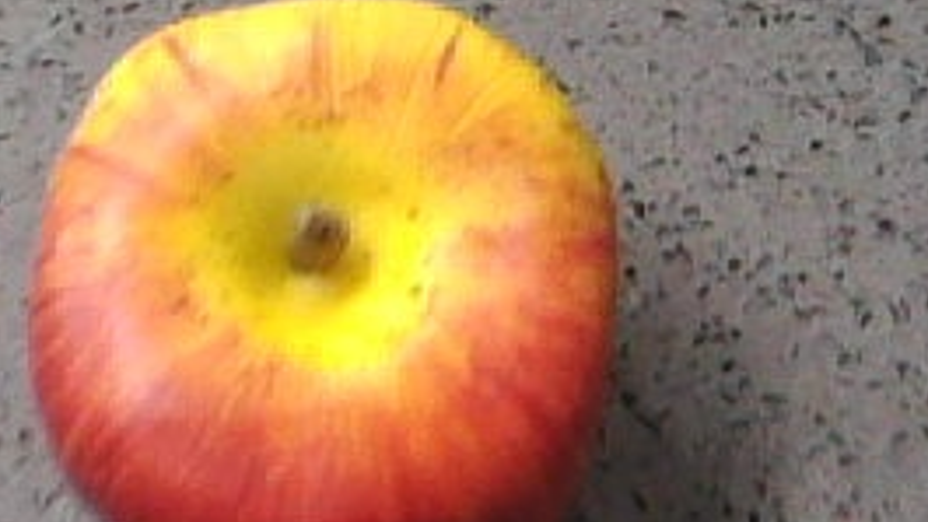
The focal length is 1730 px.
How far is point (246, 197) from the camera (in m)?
0.174
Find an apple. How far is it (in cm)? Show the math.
Location: (323, 275)
Edges: (33, 304), (614, 304)
Size in the image = 614 − 33 = 581 px
Real size ≈ 5.9 cm
Depth = focal length × real size / size in the image = 1730 × 5.9 / 581 = 17.6 cm
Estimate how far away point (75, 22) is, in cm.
25.0
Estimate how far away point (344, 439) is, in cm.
16.9
